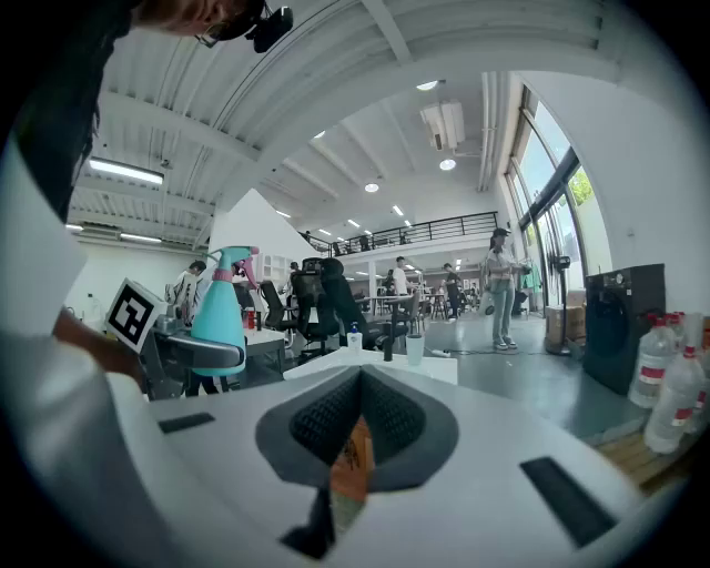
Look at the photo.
1. Farther one, the surface at (303, 308) or the surface at (318, 243)?
the surface at (318, 243)
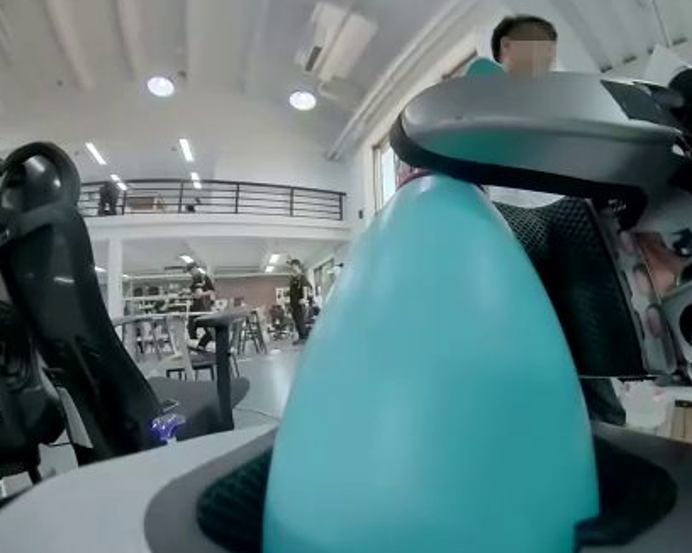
2. Farther one, the surface at (543, 156) or the surface at (326, 211)?
the surface at (326, 211)
